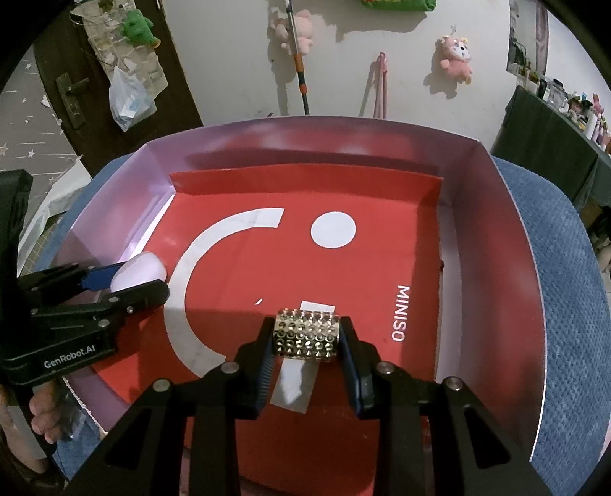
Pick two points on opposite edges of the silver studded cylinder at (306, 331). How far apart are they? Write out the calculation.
Actual size ≈ 2.4 cm
Endpoints: (304, 359), (308, 310)
Apparent size = √((308 - 304)² + (359 - 310)²) = 49 px
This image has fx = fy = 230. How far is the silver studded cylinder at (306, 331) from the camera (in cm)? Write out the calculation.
Depth = focal length · actual size / apparent size = 230 · 2.4 / 49 = 11.3 cm
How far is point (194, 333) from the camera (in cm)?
14.0
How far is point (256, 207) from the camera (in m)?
0.191
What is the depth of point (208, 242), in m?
0.181
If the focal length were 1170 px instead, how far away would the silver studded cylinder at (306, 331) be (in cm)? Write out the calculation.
Depth = focal length · actual size / apparent size = 1170 · 2.4 / 49 = 57.3 cm
